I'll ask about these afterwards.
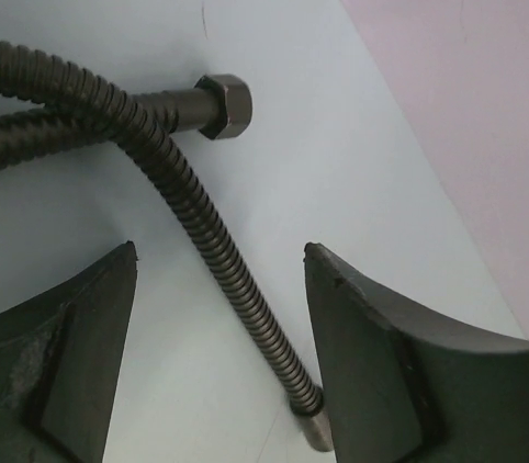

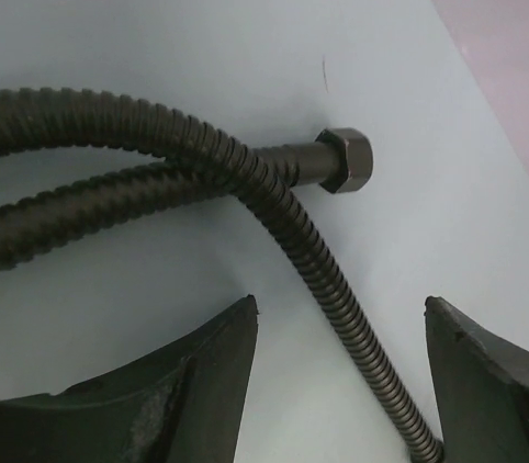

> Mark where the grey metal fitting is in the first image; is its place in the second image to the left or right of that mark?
Right
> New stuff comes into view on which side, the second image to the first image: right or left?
Right
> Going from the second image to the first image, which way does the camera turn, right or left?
Right
